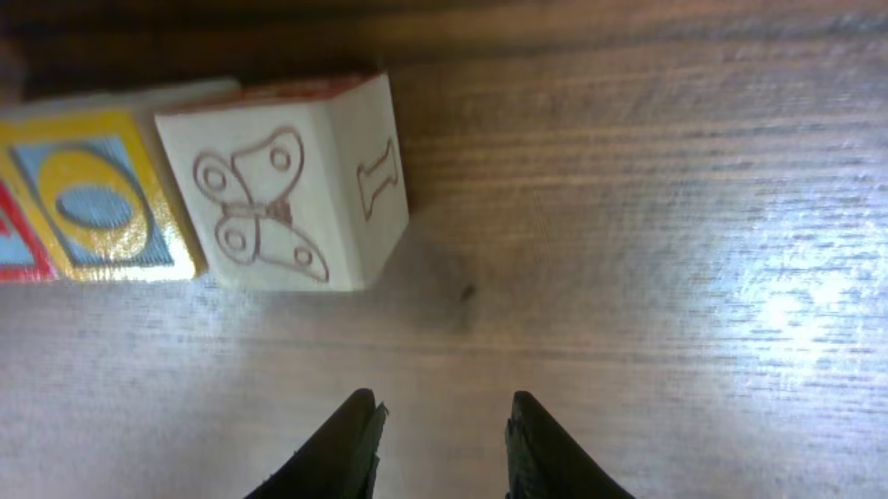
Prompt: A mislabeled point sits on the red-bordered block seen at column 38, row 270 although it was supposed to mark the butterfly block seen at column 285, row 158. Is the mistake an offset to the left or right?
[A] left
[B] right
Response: [A]

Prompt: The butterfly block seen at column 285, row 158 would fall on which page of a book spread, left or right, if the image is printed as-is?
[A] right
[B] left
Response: [B]

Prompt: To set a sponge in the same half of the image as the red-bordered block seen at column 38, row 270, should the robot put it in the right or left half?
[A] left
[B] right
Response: [A]

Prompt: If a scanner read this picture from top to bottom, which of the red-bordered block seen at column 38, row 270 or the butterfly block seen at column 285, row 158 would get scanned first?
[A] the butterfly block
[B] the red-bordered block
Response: [A]

